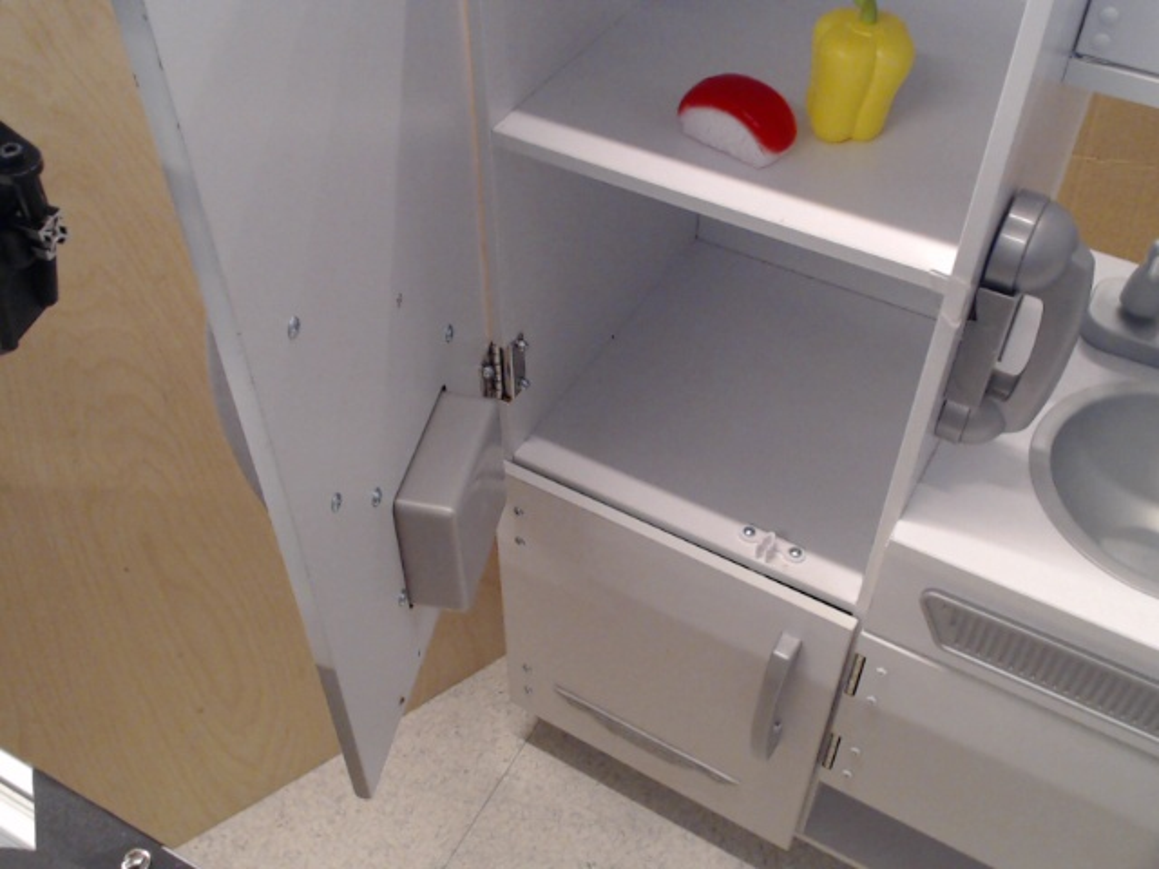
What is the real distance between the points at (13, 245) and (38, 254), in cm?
0.7
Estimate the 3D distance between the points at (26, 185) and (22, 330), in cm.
5.8
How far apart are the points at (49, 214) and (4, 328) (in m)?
0.04
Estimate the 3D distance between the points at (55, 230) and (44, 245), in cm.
0.5
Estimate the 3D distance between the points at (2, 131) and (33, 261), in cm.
4.7
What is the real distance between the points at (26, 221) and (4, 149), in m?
0.02
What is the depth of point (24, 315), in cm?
31.9
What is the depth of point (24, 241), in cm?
28.8
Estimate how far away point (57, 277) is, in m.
0.32
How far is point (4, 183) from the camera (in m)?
0.28
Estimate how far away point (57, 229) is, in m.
0.29
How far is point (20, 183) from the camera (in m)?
0.28
